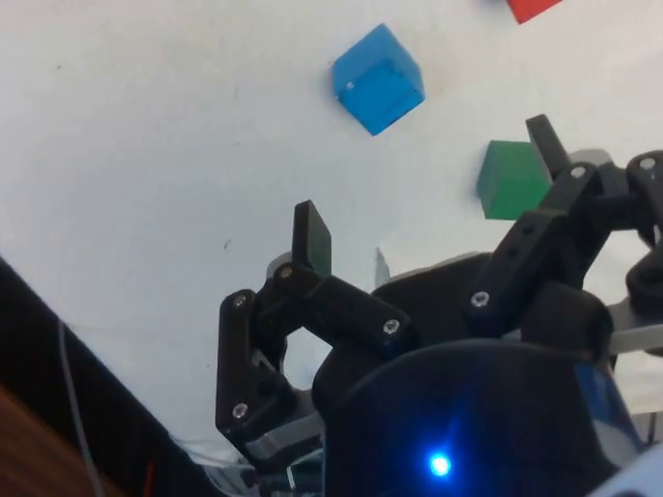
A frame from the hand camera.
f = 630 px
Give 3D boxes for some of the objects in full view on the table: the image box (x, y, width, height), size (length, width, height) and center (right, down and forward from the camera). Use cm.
1. blue cube: [333, 24, 92, 112]; [5.3, 4.9, 5.1]; [3.6, -13.1, 48.0] cm

